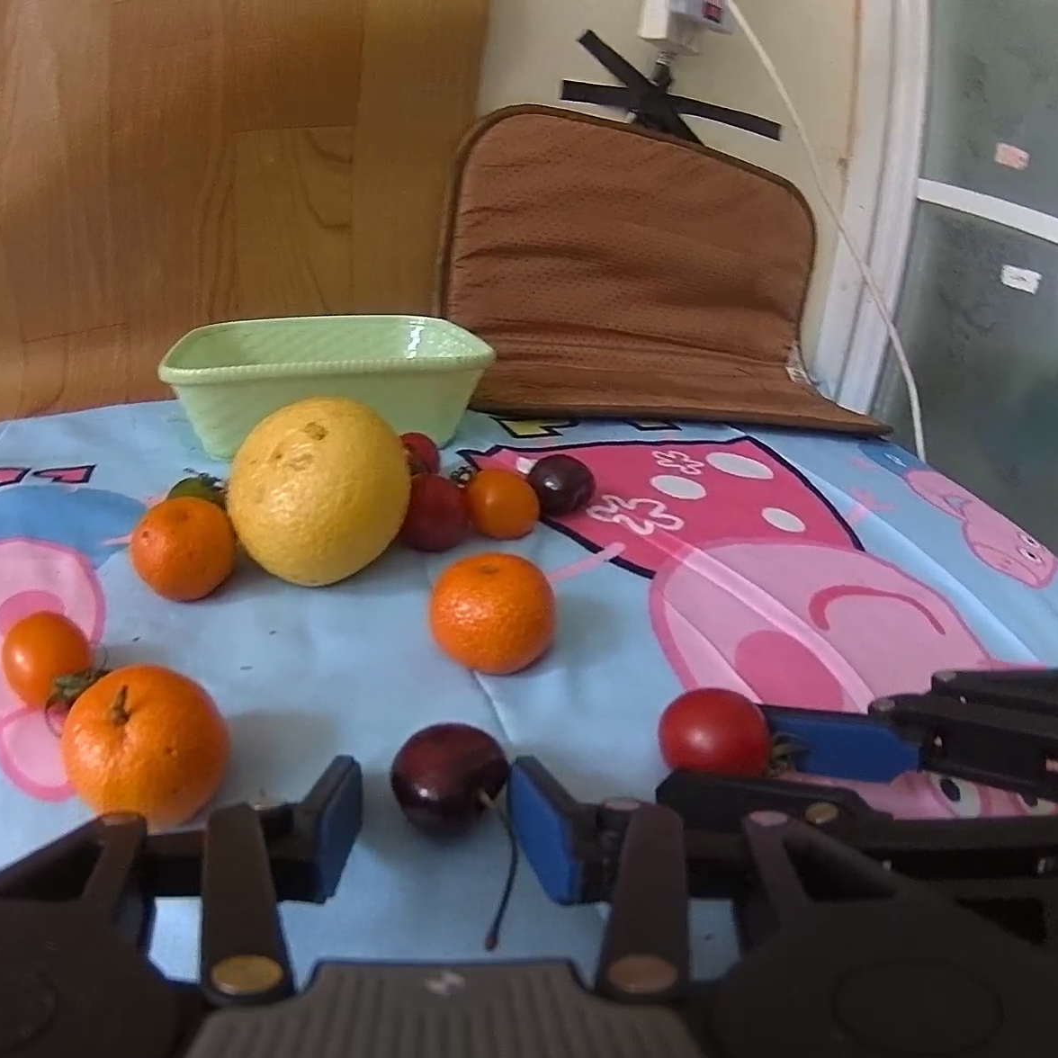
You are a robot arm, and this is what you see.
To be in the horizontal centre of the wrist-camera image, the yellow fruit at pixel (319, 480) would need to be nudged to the right.
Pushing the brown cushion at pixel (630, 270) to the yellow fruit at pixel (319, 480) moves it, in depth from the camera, closer
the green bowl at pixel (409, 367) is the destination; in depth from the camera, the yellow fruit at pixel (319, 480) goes farther
